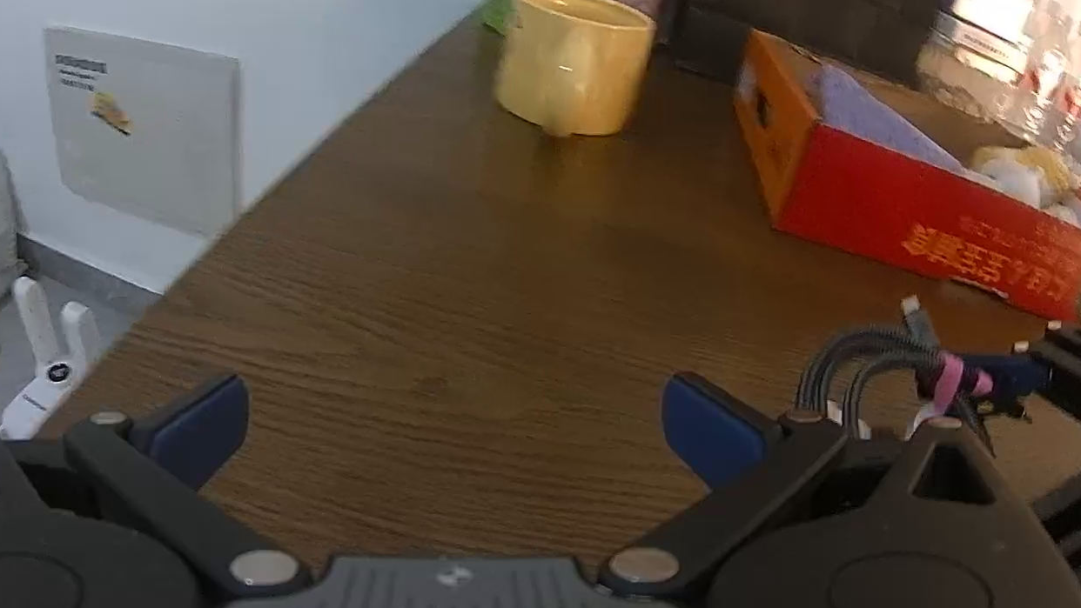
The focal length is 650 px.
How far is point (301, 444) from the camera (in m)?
0.190
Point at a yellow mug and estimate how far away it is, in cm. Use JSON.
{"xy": [574, 56], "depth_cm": 35.6}
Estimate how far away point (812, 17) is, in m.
0.552
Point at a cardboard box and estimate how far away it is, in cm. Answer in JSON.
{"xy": [841, 190], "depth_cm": 32.1}
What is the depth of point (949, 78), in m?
0.525
